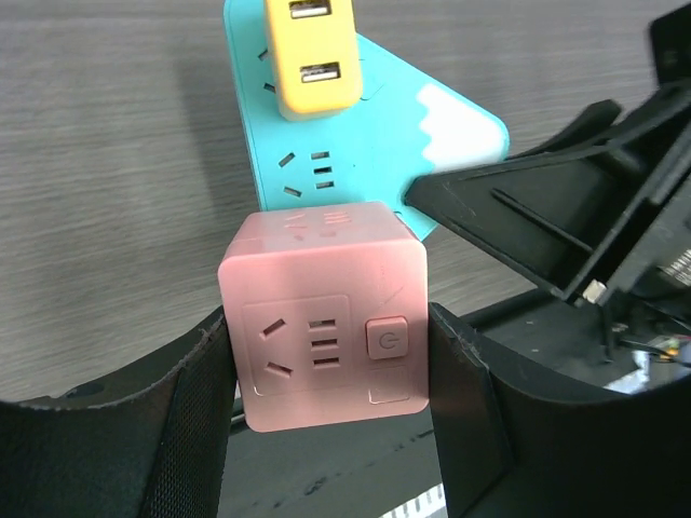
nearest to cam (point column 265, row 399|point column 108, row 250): point column 265, row 399
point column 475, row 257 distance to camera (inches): 14
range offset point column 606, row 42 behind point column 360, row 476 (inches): 4
